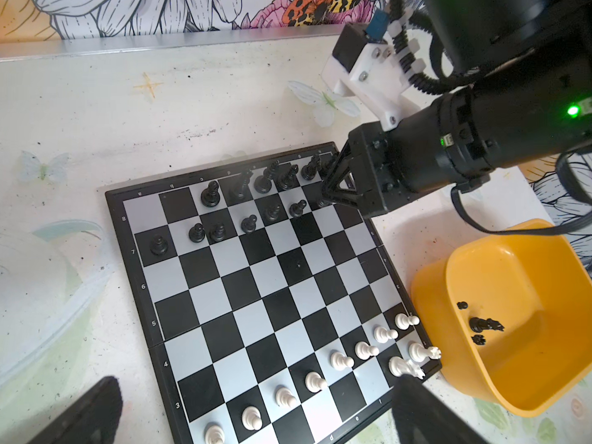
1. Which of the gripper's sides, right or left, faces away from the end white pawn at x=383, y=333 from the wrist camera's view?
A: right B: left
B
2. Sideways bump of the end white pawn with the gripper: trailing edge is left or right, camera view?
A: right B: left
B
